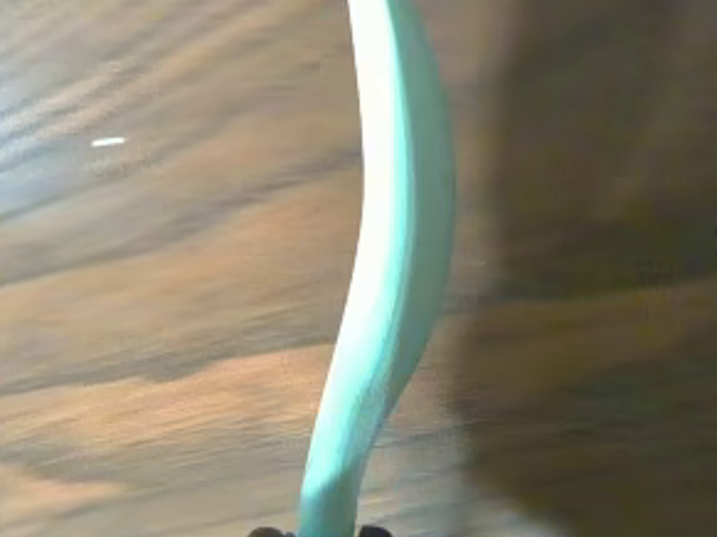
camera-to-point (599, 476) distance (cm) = 11.4
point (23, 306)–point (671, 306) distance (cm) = 13.4
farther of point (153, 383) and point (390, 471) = point (153, 383)
